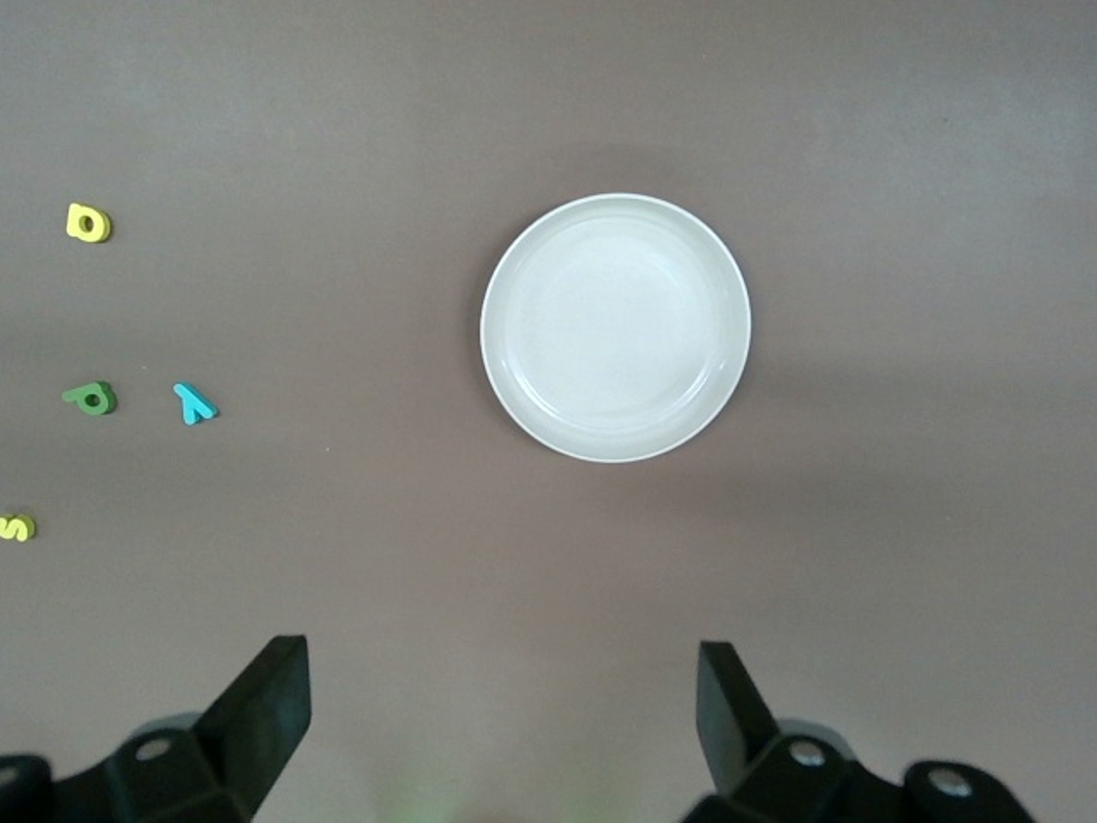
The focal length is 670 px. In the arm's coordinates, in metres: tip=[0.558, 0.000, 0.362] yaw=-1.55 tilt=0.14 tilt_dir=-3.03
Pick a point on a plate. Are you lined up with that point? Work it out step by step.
Plate: pixel (614, 321)
Spot straight below the gripper: (527, 374)
Error right in the image ≈ 0.067 m
Error up in the image ≈ 0.039 m
Image right, in the arm's axes = (cos(yaw), sin(yaw)) = (cos(-1.55), sin(-1.55)) = (0.021, -1.000)
Image up, in the arm's axes = (-sin(yaw), cos(yaw)) = (1.000, 0.021)
Move = error right * image right + error up * image up = 0.067 * (0.021, -1.000) + 0.039 * (1.000, 0.021) = (0.040, -0.066) m
Target = tip + move = (0.558, 0.000) + (0.040, -0.066) = (0.598, -0.066) m
Length of the move = sqrt(0.040^2 + (-0.066)^2) = 0.077 m
Lined up (within 0.02 m)? 0.077 >= 0.02, so no
